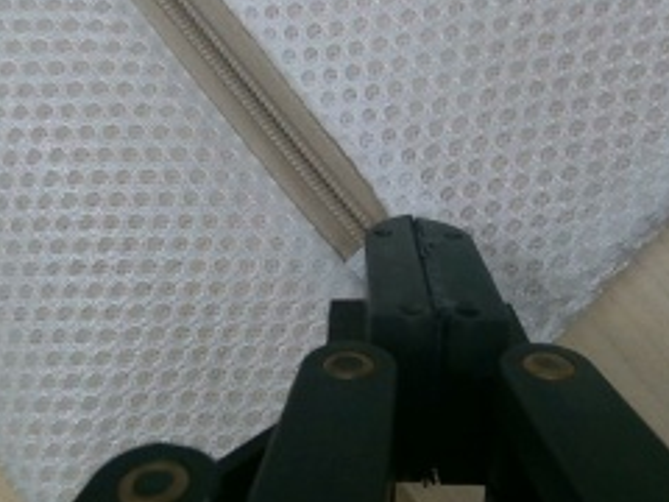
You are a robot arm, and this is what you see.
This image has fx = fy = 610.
(1) Estimate depth: the visible run near (232, 110). Answer in meters.
Solution: It's about 0.117m away.
(2) Say the depth of point (606, 347). Answer in meters.
Solution: The camera is 0.103m from point (606, 347).
(3) How long would a straight line from point (597, 207) to the visible run near (232, 110) be in meters?
Solution: Roughly 0.069m.
(4) What's the camera depth reading for point (645, 93) in meters?
Solution: That's 0.099m.
(5) Any idea how far point (291, 338) is from point (653, 168) in meters?
Solution: Approximately 0.068m.
(6) Straight-line distance, point (645, 93) to point (606, 347) in meters?
Solution: Somewhere around 0.044m.
(7) camera to point (400, 165) distance pls
Answer in meters.
Solution: 0.109m, roughly.
